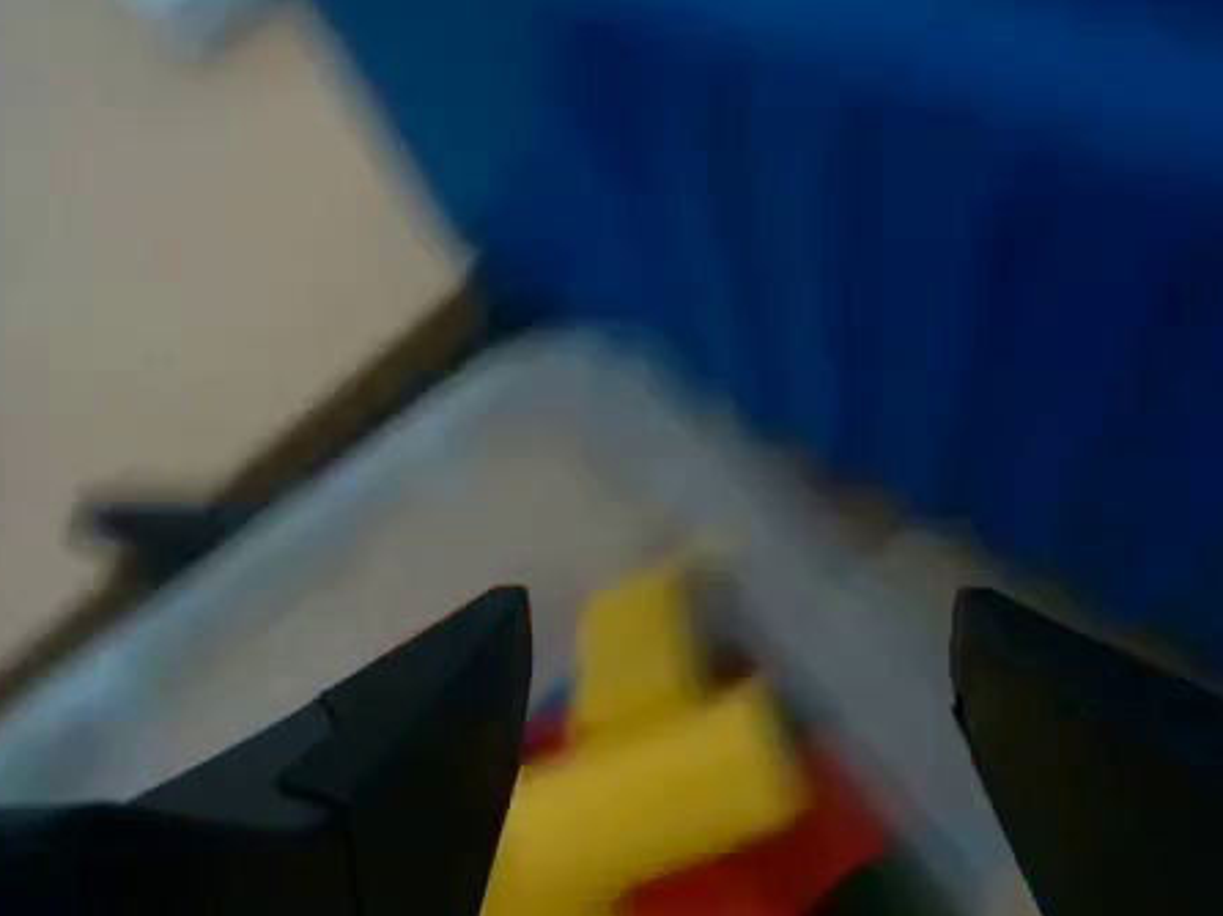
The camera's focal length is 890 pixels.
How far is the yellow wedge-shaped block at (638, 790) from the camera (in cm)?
18.4
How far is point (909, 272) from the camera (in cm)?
15.9
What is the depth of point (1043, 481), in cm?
20.0
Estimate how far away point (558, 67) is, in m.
0.165
